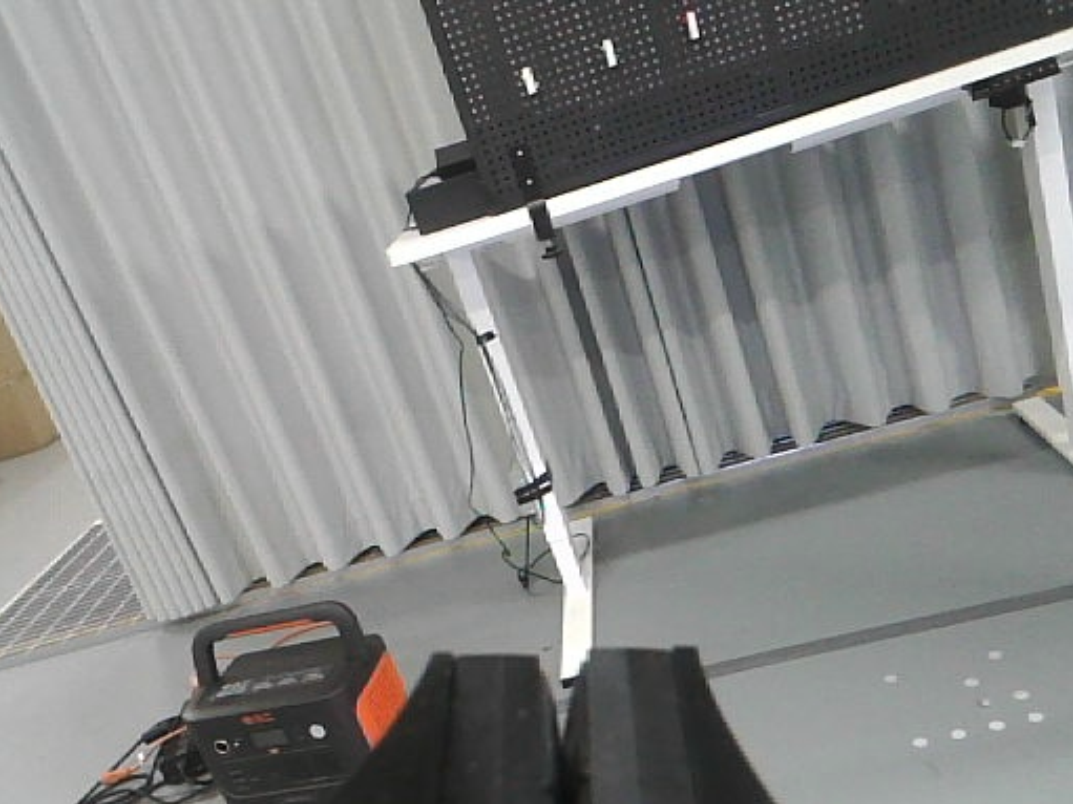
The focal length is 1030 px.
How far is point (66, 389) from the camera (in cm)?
245.5
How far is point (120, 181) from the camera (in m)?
2.349
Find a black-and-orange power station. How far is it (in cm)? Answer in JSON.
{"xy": [288, 716], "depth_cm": 162.7}
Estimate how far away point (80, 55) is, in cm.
225.5
